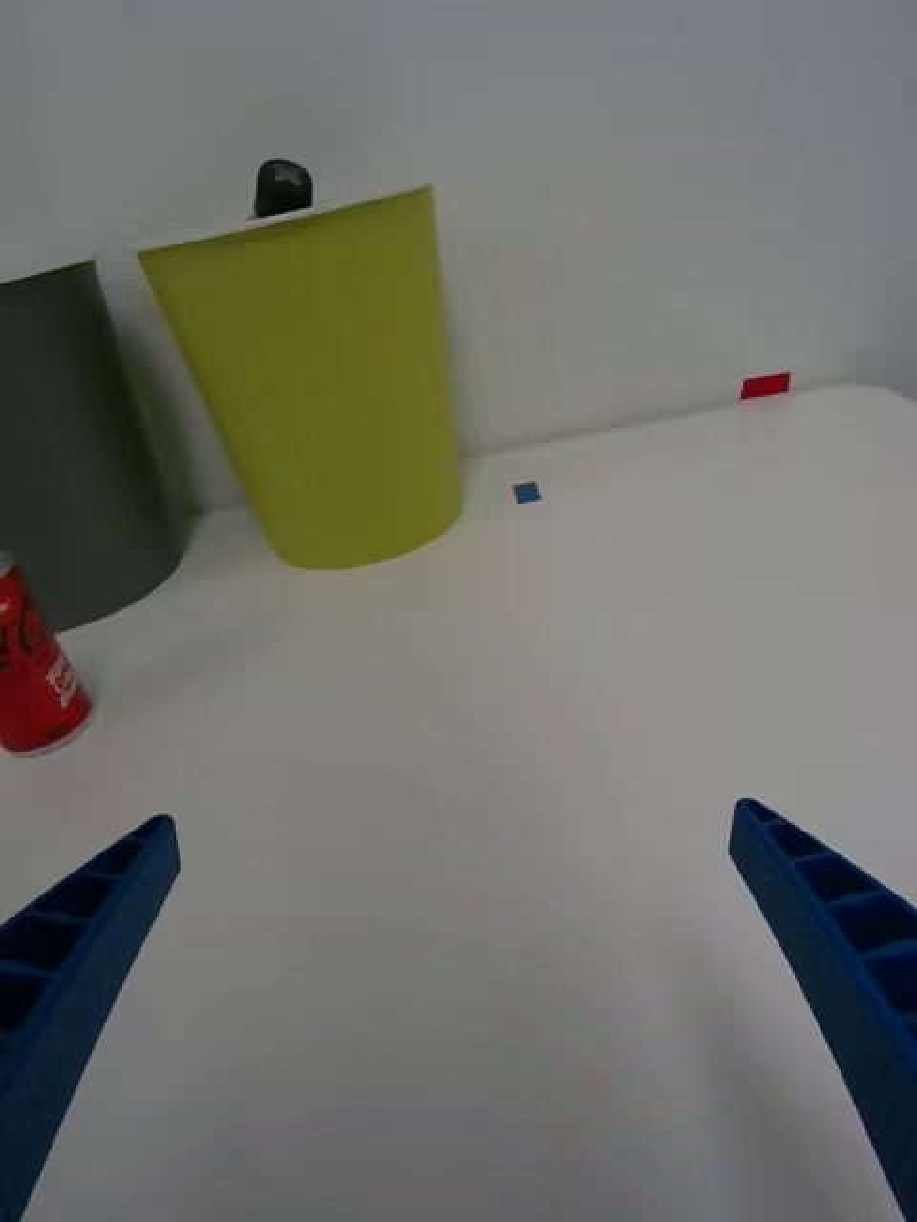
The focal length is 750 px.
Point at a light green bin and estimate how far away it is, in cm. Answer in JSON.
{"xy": [323, 375], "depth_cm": 46.1}
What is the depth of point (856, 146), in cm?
58.1
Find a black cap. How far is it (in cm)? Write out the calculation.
Position in the image: (285, 186)
Edge pixels: (256, 189), (312, 189)
Size in pixels = 312 - 256 = 56 px
Physical size ≈ 3.0 cm
Distance from the camera = focal length * physical size / size in pixels = 750 * 3.0 / 56 = 40.2 cm
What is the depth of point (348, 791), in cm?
35.3
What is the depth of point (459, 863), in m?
0.306
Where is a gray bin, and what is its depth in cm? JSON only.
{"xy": [77, 457], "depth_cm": 50.0}
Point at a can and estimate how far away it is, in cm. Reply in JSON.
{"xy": [33, 669], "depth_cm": 39.9}
